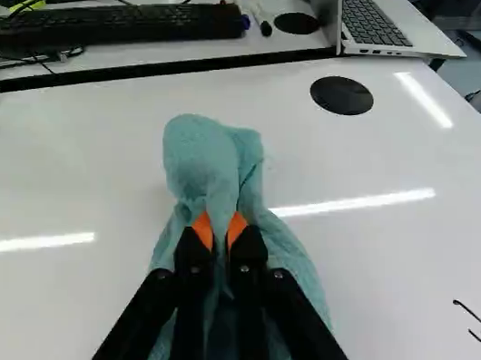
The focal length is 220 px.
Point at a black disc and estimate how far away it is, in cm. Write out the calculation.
Position in the image: (341, 95)
Edge pixels: (310, 96), (372, 96)
Size in the image = 372 - 310 = 62 px
True size: about 9.2 cm
Distance from the camera = focal length * true size / size in the image = 220 * 9.2 / 62 = 32.6 cm
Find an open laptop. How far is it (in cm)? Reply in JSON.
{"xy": [373, 16], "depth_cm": 41.9}
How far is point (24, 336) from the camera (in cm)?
16.3
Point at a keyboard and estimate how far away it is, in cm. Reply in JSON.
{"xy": [119, 30], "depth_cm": 37.4}
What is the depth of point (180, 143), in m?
0.159
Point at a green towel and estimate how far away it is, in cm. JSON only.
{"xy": [214, 152], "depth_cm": 15.8}
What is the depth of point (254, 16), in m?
0.441
